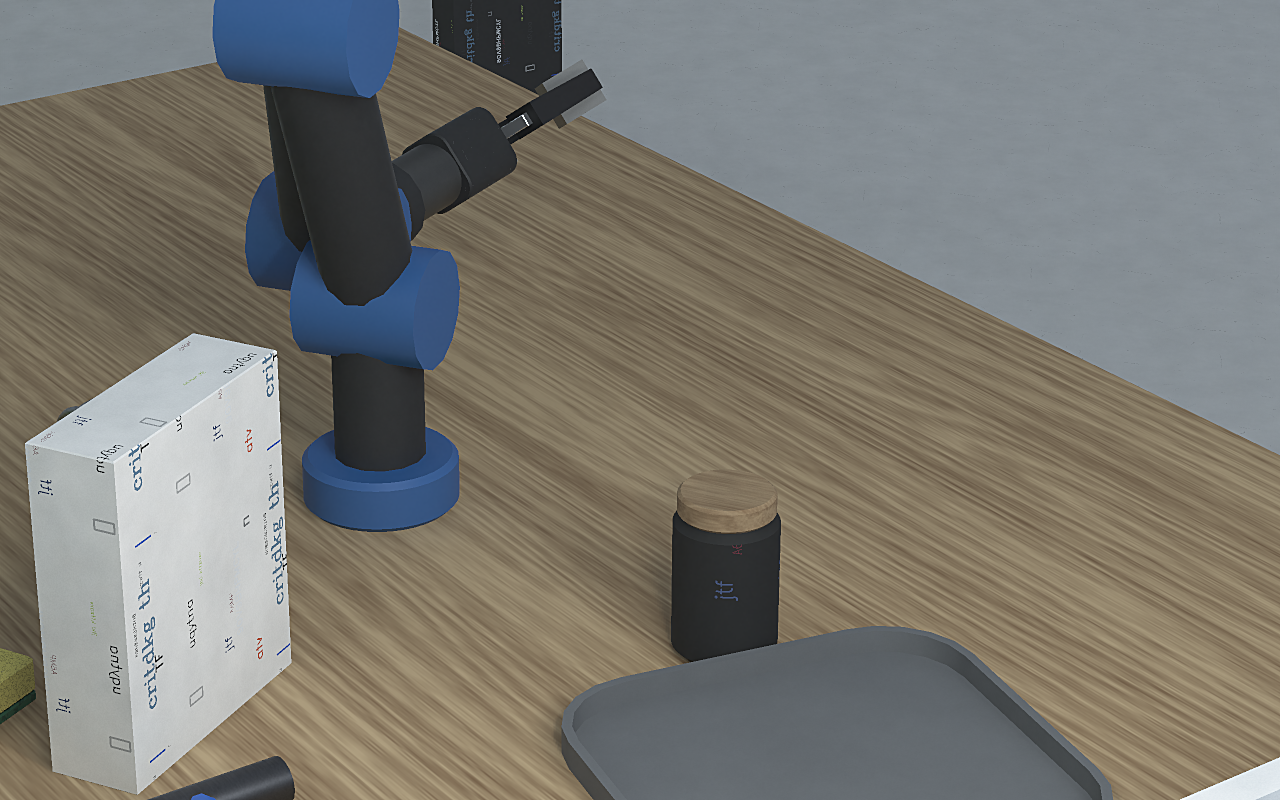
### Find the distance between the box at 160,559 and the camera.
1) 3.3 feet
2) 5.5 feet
2)

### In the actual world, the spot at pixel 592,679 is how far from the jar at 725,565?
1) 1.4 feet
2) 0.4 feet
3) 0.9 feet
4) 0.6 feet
2)

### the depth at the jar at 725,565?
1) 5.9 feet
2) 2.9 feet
1)

